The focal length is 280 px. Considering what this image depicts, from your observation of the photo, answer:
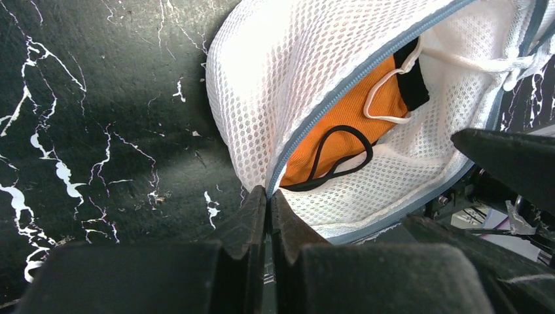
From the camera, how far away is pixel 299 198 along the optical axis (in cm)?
17.5

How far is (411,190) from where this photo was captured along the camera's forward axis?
0.20 m

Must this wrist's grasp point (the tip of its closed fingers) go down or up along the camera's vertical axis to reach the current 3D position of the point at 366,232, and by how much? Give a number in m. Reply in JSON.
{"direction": "down", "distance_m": 0.030}

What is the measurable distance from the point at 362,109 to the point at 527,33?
0.10 meters

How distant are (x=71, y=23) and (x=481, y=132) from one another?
251 millimetres

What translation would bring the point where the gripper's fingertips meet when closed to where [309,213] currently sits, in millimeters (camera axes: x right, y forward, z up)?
(25, 24, -15)

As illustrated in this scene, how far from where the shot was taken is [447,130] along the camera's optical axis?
0.20m

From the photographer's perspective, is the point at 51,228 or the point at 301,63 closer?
the point at 301,63

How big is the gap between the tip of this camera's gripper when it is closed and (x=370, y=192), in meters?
0.08

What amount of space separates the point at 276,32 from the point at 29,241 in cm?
22.9

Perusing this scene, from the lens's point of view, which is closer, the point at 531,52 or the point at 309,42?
the point at 309,42

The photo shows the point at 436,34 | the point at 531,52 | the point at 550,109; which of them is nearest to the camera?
the point at 531,52

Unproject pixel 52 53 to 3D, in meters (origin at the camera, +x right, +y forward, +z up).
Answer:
(-0.142, 0.180, 0.069)

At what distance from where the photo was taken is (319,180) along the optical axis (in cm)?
19.2

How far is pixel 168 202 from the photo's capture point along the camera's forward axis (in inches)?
9.38

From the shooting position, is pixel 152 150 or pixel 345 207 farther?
pixel 152 150

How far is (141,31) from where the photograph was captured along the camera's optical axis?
0.20 m

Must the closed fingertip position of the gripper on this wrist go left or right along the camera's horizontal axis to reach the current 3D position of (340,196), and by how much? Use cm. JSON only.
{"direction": "right", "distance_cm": 4.7}

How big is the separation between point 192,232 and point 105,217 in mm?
71

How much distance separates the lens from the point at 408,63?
0.21 meters

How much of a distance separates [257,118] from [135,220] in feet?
0.49

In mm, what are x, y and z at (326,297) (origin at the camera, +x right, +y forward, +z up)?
(6, 30, -15)

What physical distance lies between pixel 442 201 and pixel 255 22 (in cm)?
34.5

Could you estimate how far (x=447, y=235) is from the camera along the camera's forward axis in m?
0.12

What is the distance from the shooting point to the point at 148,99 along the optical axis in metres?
0.21

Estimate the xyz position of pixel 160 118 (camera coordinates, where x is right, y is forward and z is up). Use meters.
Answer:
(-0.086, 0.217, 0.032)

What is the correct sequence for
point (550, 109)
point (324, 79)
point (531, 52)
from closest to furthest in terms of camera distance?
point (324, 79)
point (531, 52)
point (550, 109)
